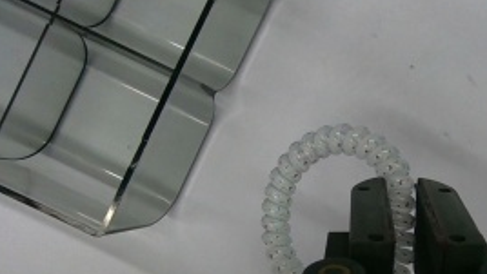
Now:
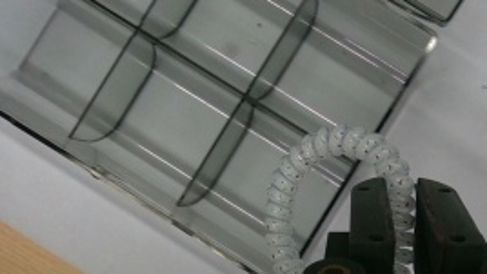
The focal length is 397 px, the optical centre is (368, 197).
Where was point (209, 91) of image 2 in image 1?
[34, 26]
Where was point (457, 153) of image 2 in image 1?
[335, 68]
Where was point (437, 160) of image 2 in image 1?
[313, 79]
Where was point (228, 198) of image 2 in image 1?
[72, 151]
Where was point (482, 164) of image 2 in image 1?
[366, 78]
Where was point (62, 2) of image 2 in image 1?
out of view
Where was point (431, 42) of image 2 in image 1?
out of view
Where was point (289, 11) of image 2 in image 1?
out of view
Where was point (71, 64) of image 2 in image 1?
out of view
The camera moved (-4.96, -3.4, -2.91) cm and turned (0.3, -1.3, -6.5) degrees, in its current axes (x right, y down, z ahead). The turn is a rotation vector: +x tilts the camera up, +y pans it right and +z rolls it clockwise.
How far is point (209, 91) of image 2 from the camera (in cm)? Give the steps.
Same point in image 1: (34, 26)
Lens distortion: small
Corrected for the turn = (34, 26) rotated by (-0.3, 1.3, 6.5) degrees = (71, -4)
Disparity in x = 71 - 209 = -138 px
Pixels from centre = 71 - 368 = -297 px
Depth = (focal length * move right - pixels from centre * move ahead) / disparity = (397 * (-4.96) - (-297) * (-2.91)) / (-138) = (-1969.12 - 864.27) / (-138) = -2833.39 / (-138) = 20.5 cm
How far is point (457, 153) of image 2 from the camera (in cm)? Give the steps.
Same point in image 1: (335, 68)
Lens distortion: small
Corrected for the turn = (335, 68) rotated by (-0.3, 1.3, 6.5) degrees = (359, 68)
Disparity in x = 359 - 457 = -98 px
Pixels from centre = 359 - 368 = -9 px
Depth = (focal length * move right - pixels from centre * move ahead) / disparity = (397 * (-4.96) - (-9) * (-2.91)) / (-98) = (-1969.12 - 26.19) / (-98) = -1995.31 / (-98) = 20.4 cm
